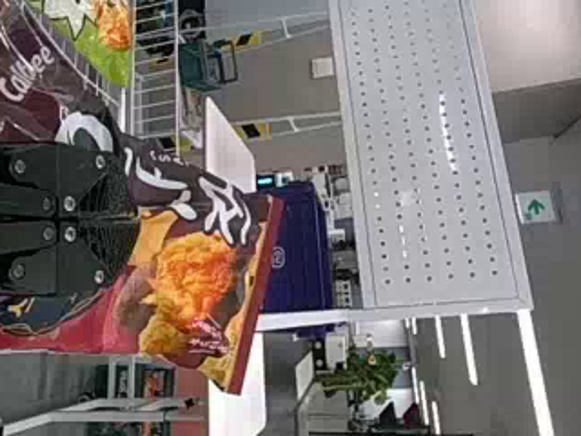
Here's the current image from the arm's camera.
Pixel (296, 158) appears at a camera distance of 9.8 feet.
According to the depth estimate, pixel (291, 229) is 4.5 feet from the camera.
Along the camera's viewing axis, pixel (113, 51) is 1.8 feet out.
